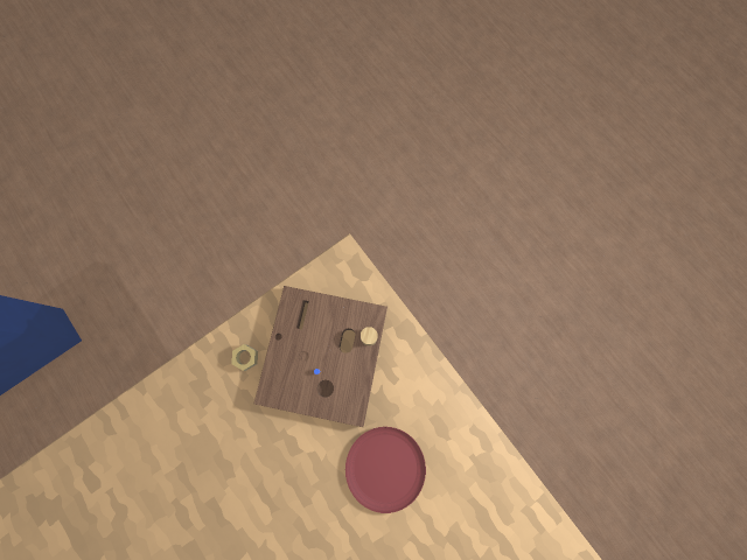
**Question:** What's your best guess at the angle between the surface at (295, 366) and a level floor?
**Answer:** 1 deg

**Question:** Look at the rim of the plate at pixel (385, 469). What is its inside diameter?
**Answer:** 13 cm

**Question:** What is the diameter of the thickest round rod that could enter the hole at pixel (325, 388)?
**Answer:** 3 cm

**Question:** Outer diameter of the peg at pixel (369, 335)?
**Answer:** 3 cm

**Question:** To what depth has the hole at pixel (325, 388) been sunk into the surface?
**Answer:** 2 cm

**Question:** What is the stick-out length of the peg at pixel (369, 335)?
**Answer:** 4 cm

